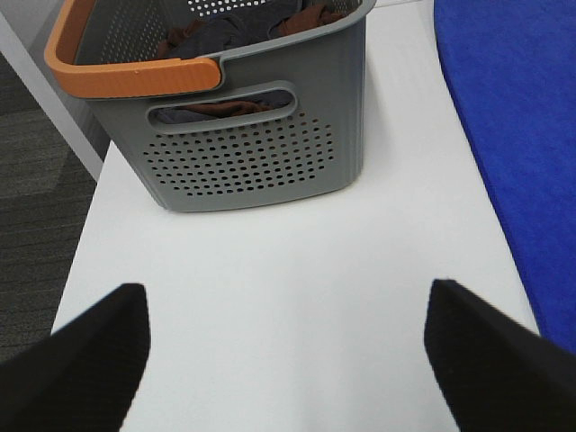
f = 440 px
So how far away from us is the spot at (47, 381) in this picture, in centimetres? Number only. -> 7.3
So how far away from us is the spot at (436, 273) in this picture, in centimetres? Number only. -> 38.6
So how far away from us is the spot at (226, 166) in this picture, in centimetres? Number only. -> 40.5
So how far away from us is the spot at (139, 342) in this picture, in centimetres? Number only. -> 11.2
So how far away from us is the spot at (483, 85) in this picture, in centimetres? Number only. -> 52.2
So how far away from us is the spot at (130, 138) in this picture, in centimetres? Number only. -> 37.6
